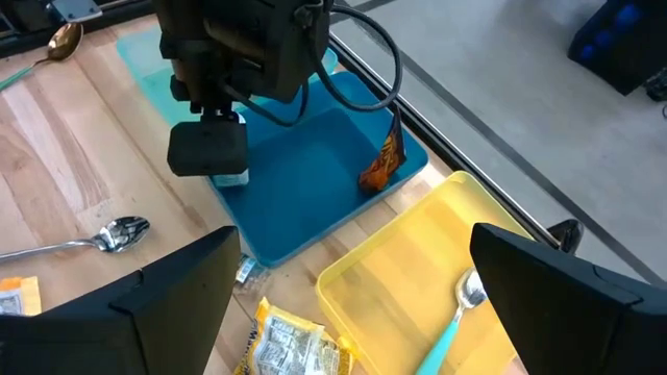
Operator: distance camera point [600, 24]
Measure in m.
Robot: Measured from the camera, point [600, 24] is 2.01 meters away.
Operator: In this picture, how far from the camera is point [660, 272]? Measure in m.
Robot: The camera is separated from point [660, 272] by 1.55 meters.
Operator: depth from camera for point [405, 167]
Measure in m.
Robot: Seen from the camera, point [405, 167] lies at a depth of 0.49 meters.
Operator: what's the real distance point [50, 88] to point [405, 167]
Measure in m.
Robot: Straight-line distance, point [50, 88] to point [405, 167]: 0.51 meters.
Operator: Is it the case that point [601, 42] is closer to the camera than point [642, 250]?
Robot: no
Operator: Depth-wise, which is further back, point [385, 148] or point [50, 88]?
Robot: Out of point [385, 148] and point [50, 88], the one further from the camera is point [50, 88].
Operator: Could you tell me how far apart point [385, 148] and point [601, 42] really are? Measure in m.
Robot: From point [385, 148] to point [601, 42] it is 2.41 meters.
